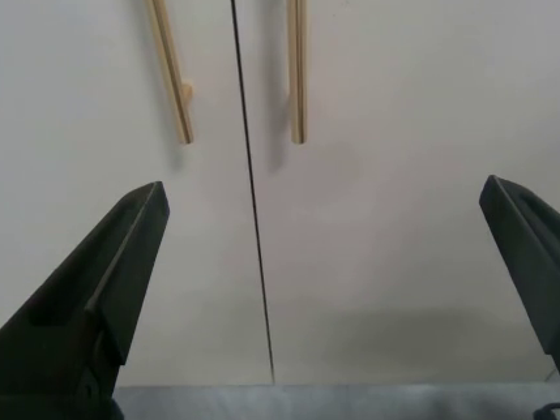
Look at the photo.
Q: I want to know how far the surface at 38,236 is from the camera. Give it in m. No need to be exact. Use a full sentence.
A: From the viewpoint of this photo, the surface at 38,236 is 0.38 m away.
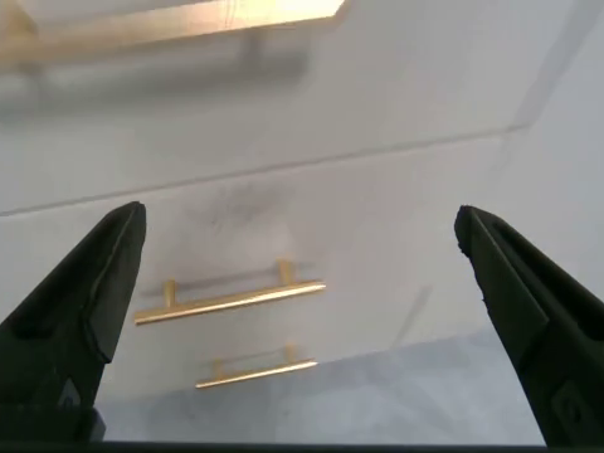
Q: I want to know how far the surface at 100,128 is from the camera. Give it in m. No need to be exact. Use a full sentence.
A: From the viewpoint of this photo, the surface at 100,128 is 0.18 m away.
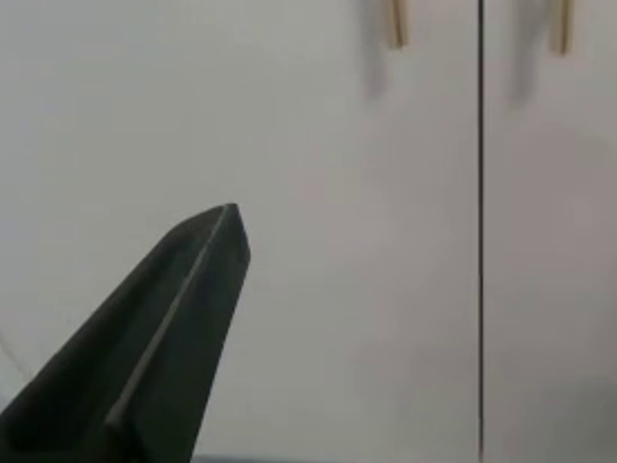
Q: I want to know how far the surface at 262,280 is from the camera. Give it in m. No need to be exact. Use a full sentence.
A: From the viewpoint of this photo, the surface at 262,280 is 0.53 m away.
